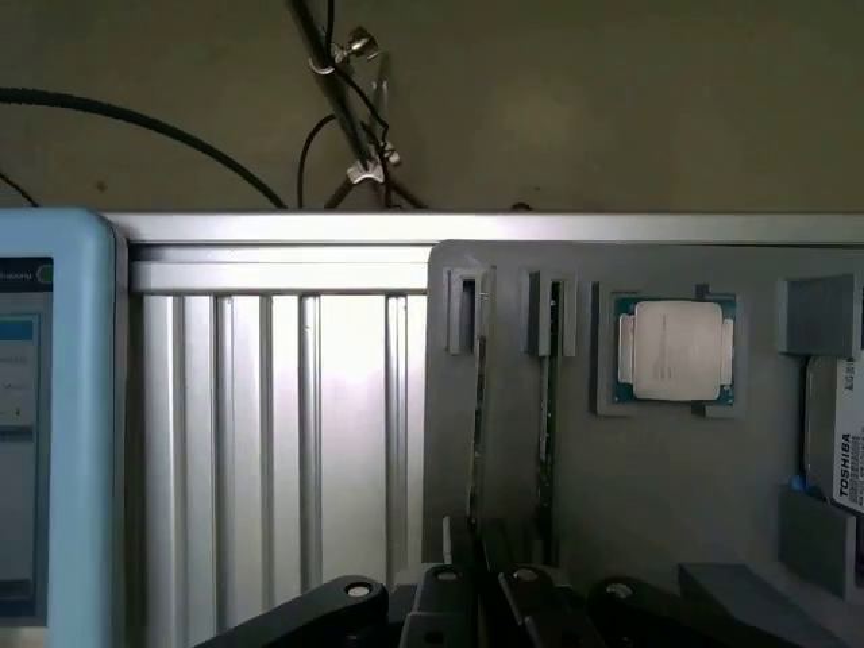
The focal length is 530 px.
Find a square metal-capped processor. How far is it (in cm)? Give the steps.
Position in the image: (672, 340)
Edge pixels: (619, 348), (732, 350)
Apparent size = sqrt((732 - 619)^2 + (350 - 348)^2) = 113 px
Actual size ≈ 4.9 cm
Depth = focal length * actual size / apparent size = 530 * 4.9 / 113 = 23.0 cm
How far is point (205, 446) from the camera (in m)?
0.243
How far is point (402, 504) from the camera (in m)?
0.246
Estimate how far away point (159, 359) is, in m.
0.242
